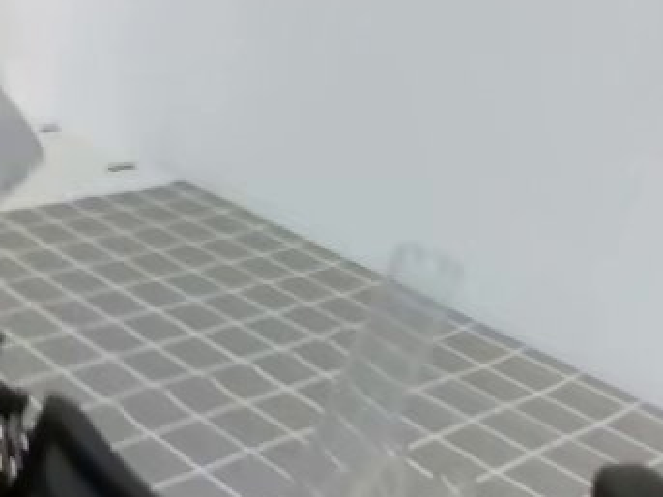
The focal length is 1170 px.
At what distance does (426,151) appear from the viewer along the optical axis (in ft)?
3.080

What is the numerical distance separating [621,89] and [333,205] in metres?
0.286

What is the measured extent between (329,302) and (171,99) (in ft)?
1.103

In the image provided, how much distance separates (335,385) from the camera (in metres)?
0.777

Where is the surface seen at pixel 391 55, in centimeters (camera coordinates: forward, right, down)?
(94.6, 4.6, -15.2)

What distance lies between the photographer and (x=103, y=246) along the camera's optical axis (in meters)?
0.951

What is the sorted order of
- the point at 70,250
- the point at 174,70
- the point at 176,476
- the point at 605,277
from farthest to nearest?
1. the point at 174,70
2. the point at 70,250
3. the point at 605,277
4. the point at 176,476

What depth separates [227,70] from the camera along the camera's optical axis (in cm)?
108.3

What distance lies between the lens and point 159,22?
44.84 inches

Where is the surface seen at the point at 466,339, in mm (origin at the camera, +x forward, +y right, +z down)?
(894, 101, 69)

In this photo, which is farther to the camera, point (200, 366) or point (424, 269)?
point (424, 269)

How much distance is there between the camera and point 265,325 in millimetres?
857

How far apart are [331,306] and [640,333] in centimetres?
22.4

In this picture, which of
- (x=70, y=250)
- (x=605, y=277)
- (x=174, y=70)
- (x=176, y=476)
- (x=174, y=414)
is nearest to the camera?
(x=176, y=476)

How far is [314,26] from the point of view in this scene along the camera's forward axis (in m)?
0.999

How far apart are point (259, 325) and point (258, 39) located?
307mm

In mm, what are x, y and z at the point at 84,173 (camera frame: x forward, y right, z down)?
(1142, -243, -75)

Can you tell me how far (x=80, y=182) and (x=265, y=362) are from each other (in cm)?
39.4

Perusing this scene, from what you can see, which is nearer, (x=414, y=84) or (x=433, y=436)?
(x=433, y=436)

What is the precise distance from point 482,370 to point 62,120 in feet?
2.099

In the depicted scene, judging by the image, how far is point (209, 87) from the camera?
1.105m

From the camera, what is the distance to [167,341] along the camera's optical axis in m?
0.805

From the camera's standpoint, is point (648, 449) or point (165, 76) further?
point (165, 76)
